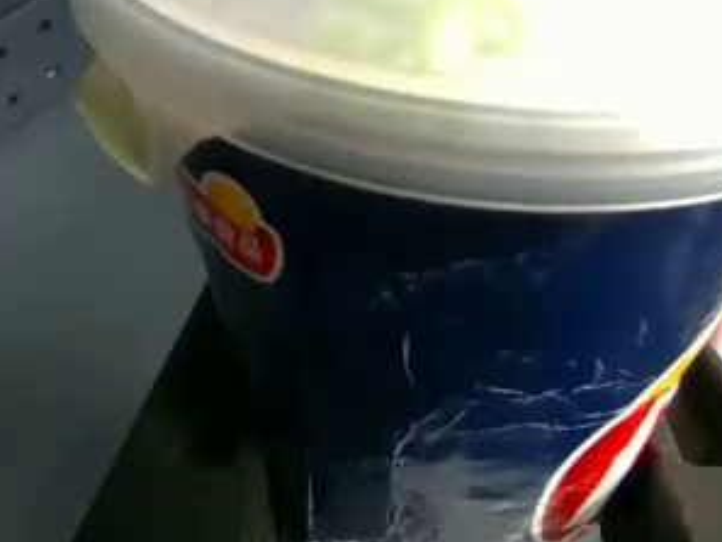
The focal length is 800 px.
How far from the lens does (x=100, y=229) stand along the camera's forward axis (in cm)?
32.1

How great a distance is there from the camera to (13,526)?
245 mm

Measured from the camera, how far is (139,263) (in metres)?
0.312

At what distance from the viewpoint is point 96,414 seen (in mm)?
270

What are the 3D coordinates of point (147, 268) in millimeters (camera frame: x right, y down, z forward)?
(-83, -1, 311)

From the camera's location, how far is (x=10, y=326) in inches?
11.38

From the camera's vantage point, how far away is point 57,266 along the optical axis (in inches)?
12.11

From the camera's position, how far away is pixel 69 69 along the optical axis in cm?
36.2

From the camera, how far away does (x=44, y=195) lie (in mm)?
330

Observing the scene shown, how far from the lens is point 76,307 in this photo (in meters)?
0.297
